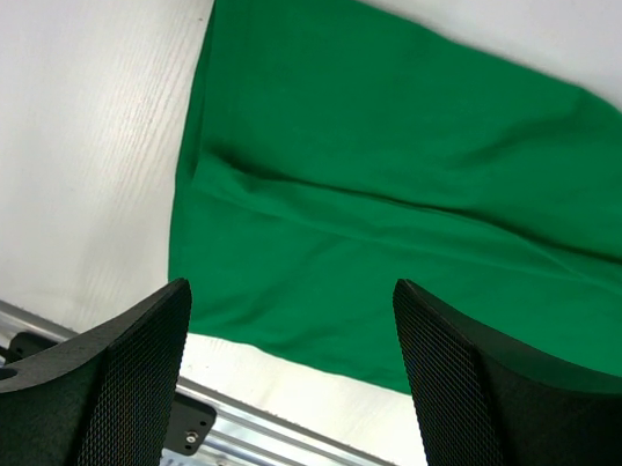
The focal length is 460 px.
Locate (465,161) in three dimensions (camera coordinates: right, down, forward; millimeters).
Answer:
(104, -49, 310)

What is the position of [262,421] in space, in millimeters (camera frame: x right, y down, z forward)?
(-48, 185, 443)

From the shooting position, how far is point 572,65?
28.7cm

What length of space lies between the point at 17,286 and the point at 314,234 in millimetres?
261

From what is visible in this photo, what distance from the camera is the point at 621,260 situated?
13.41 inches

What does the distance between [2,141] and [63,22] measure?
0.334 ft

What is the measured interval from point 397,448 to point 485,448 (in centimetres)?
41.6

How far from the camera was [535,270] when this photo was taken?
1.130ft

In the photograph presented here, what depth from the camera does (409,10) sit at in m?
0.277

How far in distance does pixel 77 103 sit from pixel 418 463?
450 millimetres

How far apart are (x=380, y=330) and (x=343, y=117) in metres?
0.181

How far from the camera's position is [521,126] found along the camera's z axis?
29.9 cm

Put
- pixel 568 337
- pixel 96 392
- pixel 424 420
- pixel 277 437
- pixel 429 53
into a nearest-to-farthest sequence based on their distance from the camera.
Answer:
pixel 96 392 → pixel 424 420 → pixel 429 53 → pixel 568 337 → pixel 277 437

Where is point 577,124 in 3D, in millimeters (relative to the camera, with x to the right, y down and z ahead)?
(175, -71, 299)

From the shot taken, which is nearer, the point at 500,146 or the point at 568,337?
the point at 500,146

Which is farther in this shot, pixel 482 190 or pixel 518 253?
pixel 518 253

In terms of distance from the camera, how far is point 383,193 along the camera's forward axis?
0.326 meters

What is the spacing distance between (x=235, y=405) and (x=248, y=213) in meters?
0.207

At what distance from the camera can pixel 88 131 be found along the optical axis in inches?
12.53

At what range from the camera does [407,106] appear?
29.7 centimetres

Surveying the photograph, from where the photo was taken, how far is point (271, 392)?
425mm

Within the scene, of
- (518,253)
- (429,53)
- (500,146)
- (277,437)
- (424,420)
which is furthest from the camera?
(277,437)
